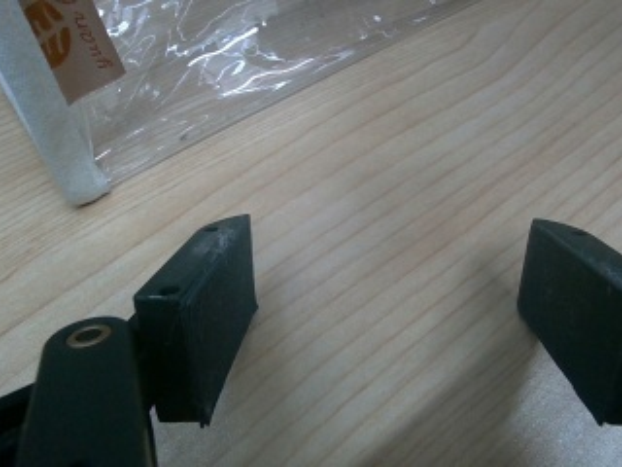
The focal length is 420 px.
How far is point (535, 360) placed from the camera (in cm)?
9.5

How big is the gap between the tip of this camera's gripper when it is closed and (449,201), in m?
0.03

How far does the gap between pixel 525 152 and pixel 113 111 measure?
5.16 inches

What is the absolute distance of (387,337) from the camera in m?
0.10

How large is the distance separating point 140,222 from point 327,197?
0.171 ft

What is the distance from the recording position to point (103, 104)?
0.14 metres

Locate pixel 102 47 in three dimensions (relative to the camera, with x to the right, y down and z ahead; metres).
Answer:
(-0.049, -0.044, 0.105)

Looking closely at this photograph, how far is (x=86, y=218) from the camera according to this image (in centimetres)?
12.3

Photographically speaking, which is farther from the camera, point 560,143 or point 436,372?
point 560,143

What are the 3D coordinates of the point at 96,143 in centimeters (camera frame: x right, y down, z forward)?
(-6.5, -2.8, 13.6)

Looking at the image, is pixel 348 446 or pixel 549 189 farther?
pixel 549 189

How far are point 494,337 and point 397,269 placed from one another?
2.9 centimetres

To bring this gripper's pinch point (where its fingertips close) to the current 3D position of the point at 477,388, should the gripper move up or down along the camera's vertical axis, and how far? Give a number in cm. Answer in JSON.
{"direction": "down", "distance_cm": 2.8}

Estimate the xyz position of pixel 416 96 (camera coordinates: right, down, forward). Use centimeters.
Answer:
(3.5, -4.5, 13.7)

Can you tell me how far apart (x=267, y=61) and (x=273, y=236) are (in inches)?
2.72

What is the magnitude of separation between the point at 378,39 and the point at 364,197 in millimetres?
68

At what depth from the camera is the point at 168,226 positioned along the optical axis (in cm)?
12.0

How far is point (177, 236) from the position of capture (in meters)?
0.12

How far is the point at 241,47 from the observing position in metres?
0.15

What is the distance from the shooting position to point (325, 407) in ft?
0.31

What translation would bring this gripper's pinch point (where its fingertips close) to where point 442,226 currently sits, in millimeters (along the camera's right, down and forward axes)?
(16, -9, 2)

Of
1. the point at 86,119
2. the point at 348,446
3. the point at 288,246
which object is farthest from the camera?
the point at 86,119

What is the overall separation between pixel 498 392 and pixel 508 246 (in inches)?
1.51

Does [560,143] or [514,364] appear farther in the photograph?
[560,143]

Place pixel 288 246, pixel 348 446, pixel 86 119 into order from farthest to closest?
pixel 86 119
pixel 288 246
pixel 348 446

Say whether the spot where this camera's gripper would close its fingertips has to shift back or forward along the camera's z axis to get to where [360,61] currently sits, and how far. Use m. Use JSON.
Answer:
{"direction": "forward", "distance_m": 0.034}

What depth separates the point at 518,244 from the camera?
0.11 m
